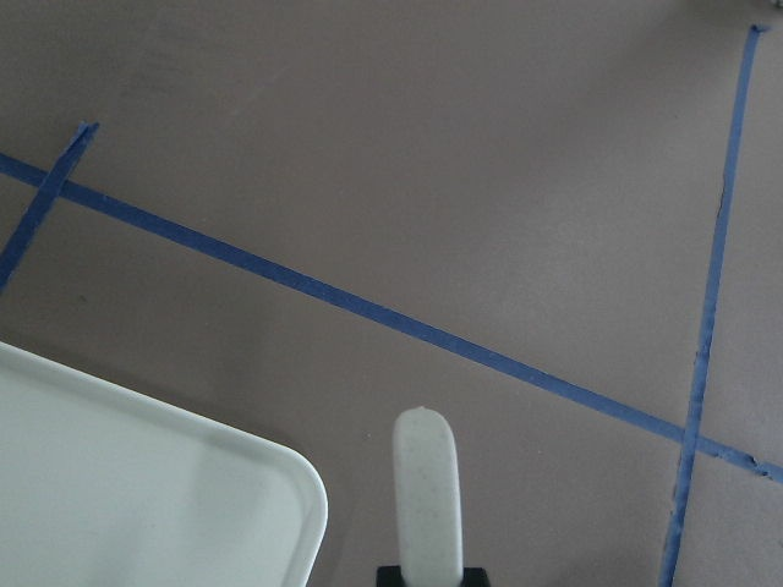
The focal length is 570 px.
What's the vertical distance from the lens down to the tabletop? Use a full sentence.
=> The camera is 315 mm above the tabletop.
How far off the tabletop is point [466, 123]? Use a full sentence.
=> Point [466, 123] is 0 mm above the tabletop.
